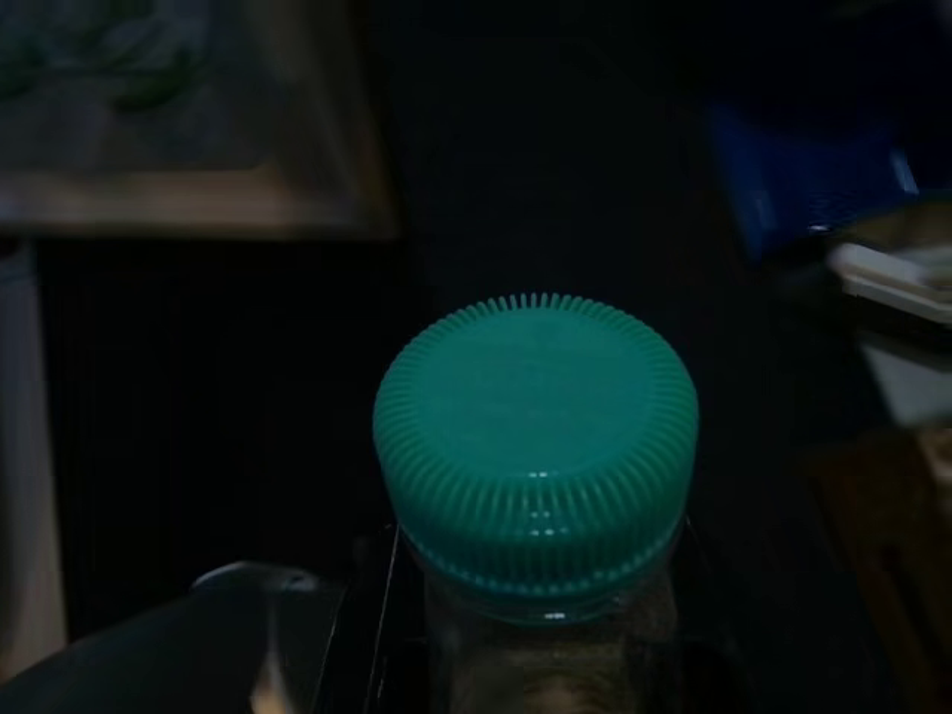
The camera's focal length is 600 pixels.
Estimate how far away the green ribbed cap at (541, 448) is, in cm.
6.6
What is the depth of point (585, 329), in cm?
7.3
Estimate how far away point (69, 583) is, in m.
0.532
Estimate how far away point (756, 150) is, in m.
0.687
